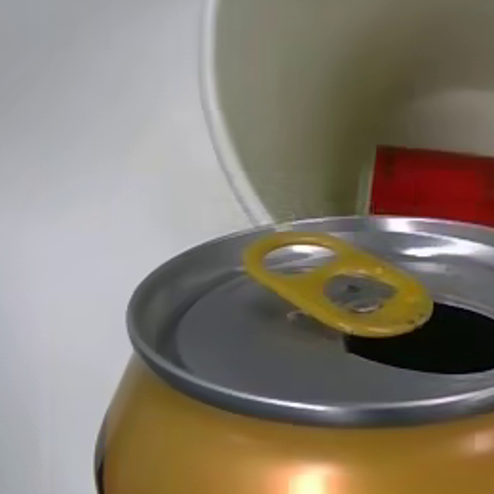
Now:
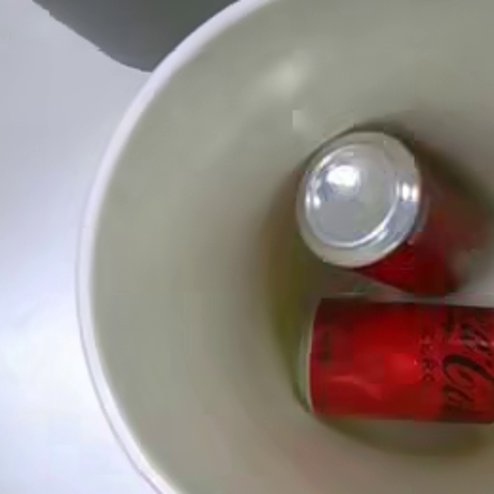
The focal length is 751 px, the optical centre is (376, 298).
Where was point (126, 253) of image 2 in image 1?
[247, 41]
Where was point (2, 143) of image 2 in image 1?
[28, 33]
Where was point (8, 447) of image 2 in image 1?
[36, 337]
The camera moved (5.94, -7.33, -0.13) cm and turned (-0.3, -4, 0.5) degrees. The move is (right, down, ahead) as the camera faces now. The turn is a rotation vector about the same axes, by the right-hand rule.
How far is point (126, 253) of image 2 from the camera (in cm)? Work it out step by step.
Match in image 1: (247, 41)
Lens distortion: small
With the camera's turn undone = (247, 41) rotated by (0.3, 4, -0.5) degrees = (298, 40)
Shift in y = 40 − 253 = -213 px
Pixels from centre = 40 − 298 = -258 px
Depth = (focal length × move down − pixels from centre × move ahead) / shift = (751 × (-7.33) − (-258) × (-0.13)) / (-213) = (-5504.83 − 33.54) / (-213) = -5538.37 / (-213) = 26.0 cm
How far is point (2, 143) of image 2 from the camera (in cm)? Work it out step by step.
Match in image 1: (28, 33)
Lens distortion: small
With the camera's turn undone = (28, 33) rotated by (0.3, 4, -0.5) degrees = (87, 39)
Shift in y = 39 − 143 = -104 px
Pixels from centre = 39 − 298 = -259 px
Depth = (focal length × move down − pixels from centre × move ahead) / shift = (751 × (-7.33) − (-259) × (-0.13)) / (-104) = (-5504.83 − 33.67) / (-104) = -5538.5 / (-104) = 53.3 cm
